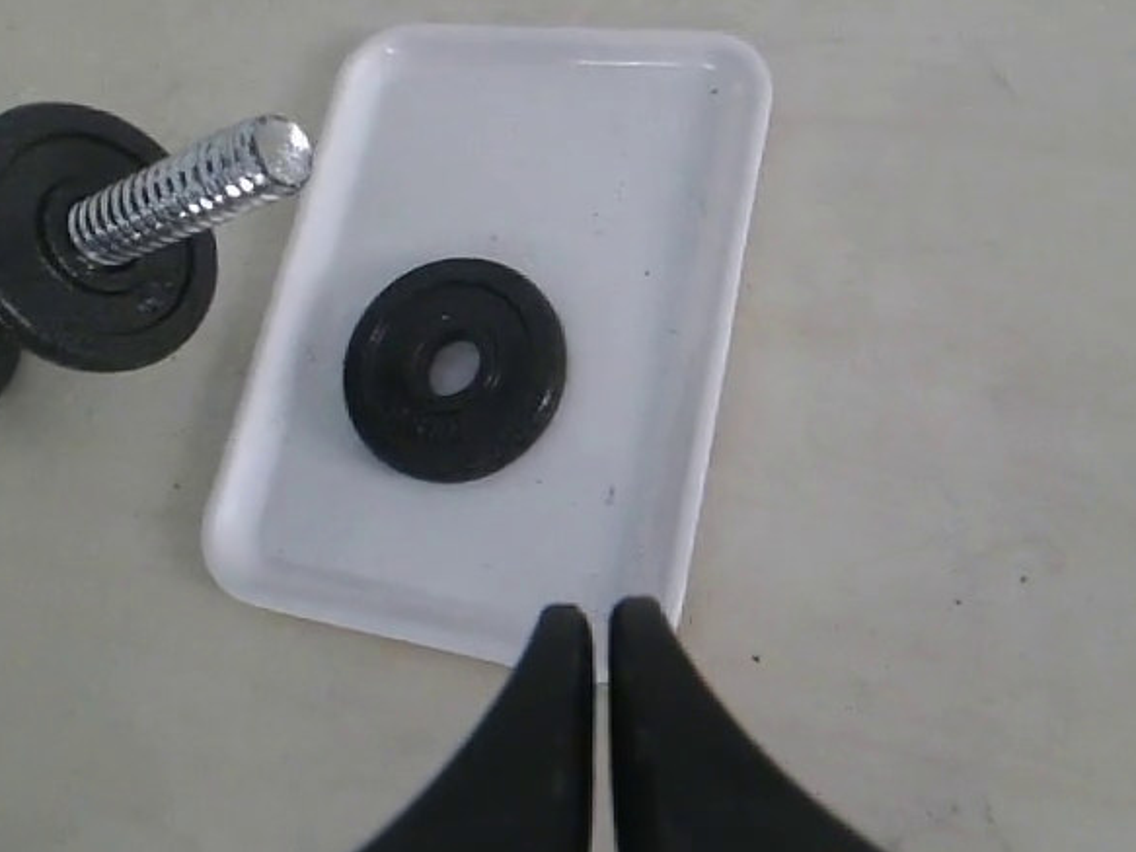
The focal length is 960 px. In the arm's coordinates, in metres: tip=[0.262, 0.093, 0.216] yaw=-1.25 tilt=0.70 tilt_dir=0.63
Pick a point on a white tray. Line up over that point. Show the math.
White tray: at (583, 158)
Spot straight below the gripper: (743, 699)
Gap right in the picture: about -0.060 m
Gap up in the picture: about 0.219 m
Picture right, in the arm's axes = (cos(yaw), sin(yaw)) = (cos(-1.25), sin(-1.25)) = (0.315, -0.949)
Picture up, in the arm's axes = (-sin(yaw), cos(yaw)) = (0.949, 0.315)
Move = gap right * picture right + gap up * picture up = -0.060 * (0.315, -0.949) + 0.219 * (0.949, 0.315) = (0.189, 0.126) m
Goal = tip + move = (0.262, 0.093) + (0.189, 0.126) = (0.451, 0.219) m
Distance to move = sqrt(0.189^2 + 0.126^2) = 0.227 m
Lined up before moving (within 0.02 m)? 0.227 >= 0.02, so no
